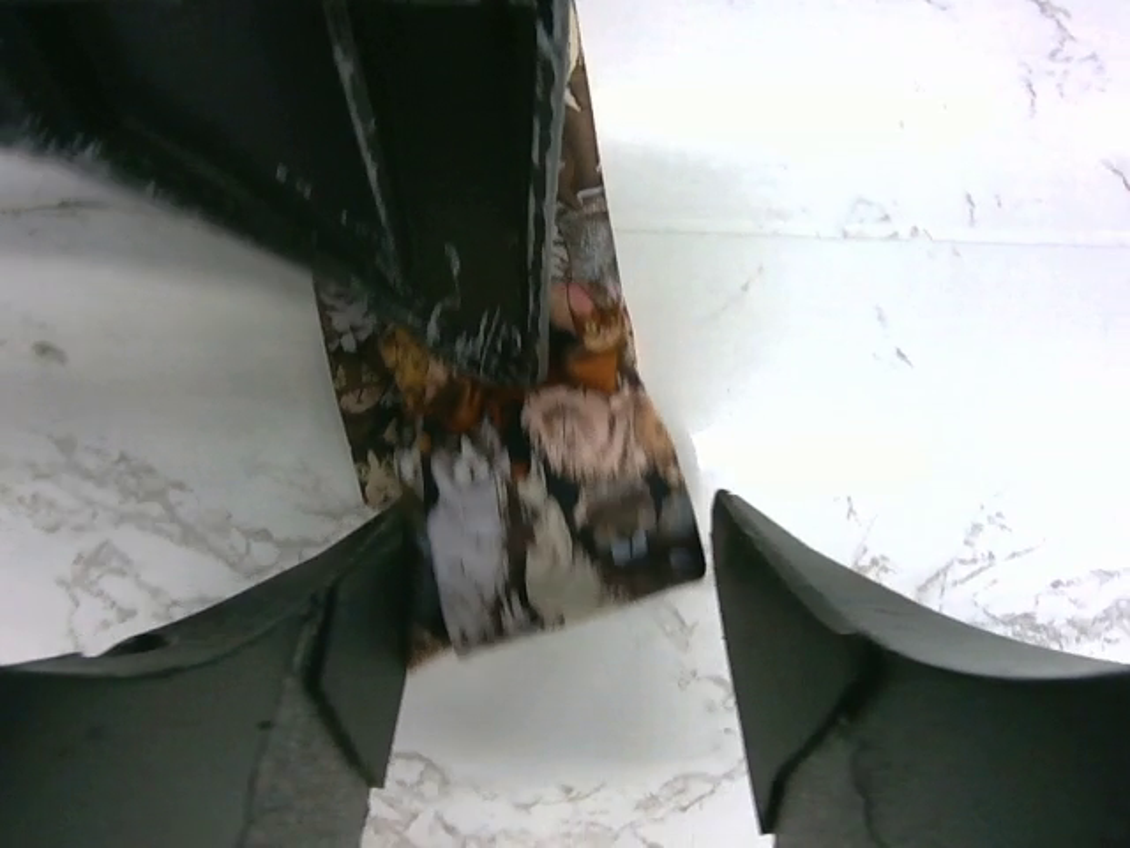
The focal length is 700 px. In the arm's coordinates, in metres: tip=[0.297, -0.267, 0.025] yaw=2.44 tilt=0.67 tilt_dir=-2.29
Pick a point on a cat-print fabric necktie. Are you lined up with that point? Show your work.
Cat-print fabric necktie: pixel (548, 490)
Spot straight below the gripper: (567, 513)
Gap right in the picture ≈ -0.003 m
Gap up in the picture ≈ 0.013 m
Picture right, in the arm's axes = (cos(yaw), sin(yaw)) = (cos(2.44), sin(2.44)) = (-0.764, 0.645)
Picture up, in the arm's axes = (-sin(yaw), cos(yaw)) = (-0.645, -0.764)
Move = gap right × picture right + gap up × picture up = -0.003 × (-0.764, 0.645) + 0.013 × (-0.645, -0.764) = (-0.006, -0.012) m
New position = tip + move = (0.297, -0.267) + (-0.006, -0.012) = (0.291, -0.279) m
Distance to move = √((-0.006)² + (-0.012)²) = 0.013 m
Lined up (within 0.02 m)? 0.013 < 0.02, so yes
